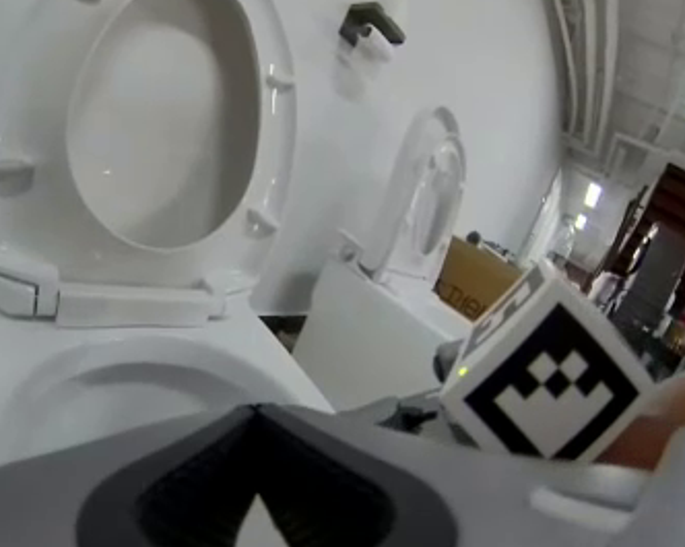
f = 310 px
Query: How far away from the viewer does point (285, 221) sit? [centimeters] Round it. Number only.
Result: 94
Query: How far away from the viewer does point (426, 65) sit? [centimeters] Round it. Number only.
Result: 106
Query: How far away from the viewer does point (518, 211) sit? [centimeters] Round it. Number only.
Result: 306
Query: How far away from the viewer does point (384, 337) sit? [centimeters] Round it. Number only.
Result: 82
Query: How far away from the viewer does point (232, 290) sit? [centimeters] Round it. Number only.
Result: 37
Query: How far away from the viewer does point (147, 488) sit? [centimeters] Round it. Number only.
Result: 5
